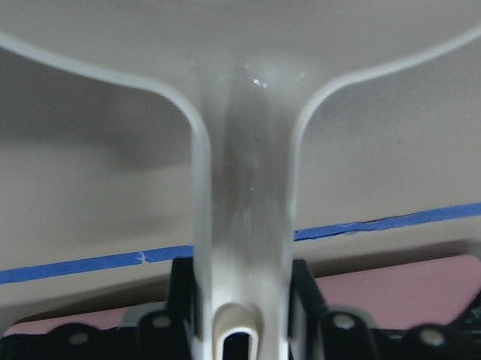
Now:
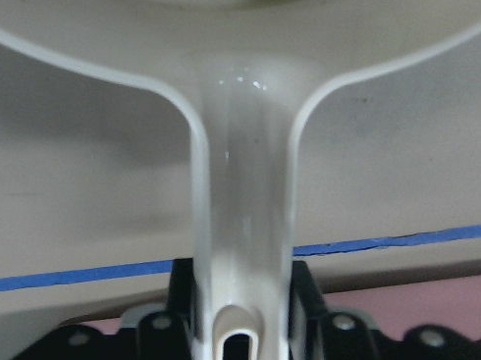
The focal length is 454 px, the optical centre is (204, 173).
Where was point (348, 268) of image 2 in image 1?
[318, 254]
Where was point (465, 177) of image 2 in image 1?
[433, 160]
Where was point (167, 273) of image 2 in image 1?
[133, 265]
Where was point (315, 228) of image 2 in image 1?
hidden
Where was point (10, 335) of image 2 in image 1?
out of view
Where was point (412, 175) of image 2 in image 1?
[380, 159]
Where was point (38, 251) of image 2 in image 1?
out of view
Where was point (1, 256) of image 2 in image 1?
out of view
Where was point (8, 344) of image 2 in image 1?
out of view
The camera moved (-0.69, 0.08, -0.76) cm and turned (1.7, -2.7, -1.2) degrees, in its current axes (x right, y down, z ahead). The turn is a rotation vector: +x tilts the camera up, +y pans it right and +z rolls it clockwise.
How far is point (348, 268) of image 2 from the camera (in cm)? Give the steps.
Match in image 1: (318, 254)
Lens distortion: small
Without the rotation = (318, 254) rotated by (-1.7, 2.7, 1.2) degrees = (340, 272)
Disparity in x = 340 − 348 = -8 px, too small to triangulate
Depth by eye ≈ 25.7 cm
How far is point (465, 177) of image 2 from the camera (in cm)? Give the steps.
Match in image 1: (433, 160)
Lens distortion: small
Without the rotation = (433, 160) rotated by (-1.7, 2.7, 1.2) degrees = (461, 178)
Disparity in x = 461 − 465 = -4 px, too small to triangulate
Depth by eye ≈ 23.8 cm
